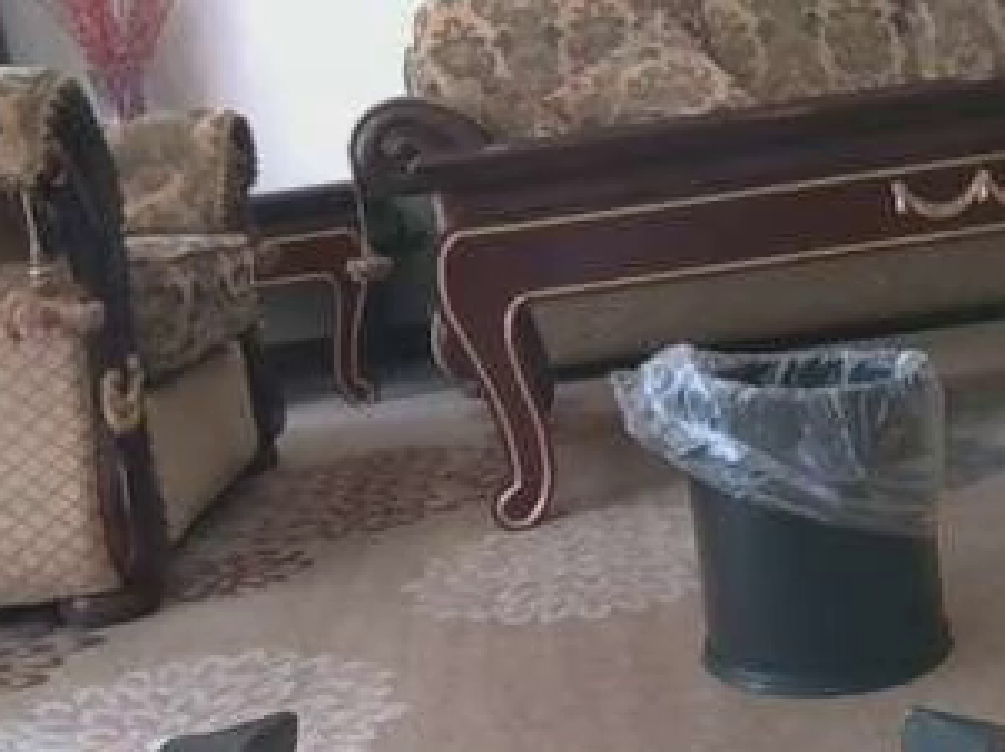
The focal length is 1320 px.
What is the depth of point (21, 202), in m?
1.398
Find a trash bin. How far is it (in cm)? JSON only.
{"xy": [809, 452], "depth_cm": 108.6}
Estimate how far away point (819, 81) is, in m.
3.304
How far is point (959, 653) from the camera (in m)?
1.171
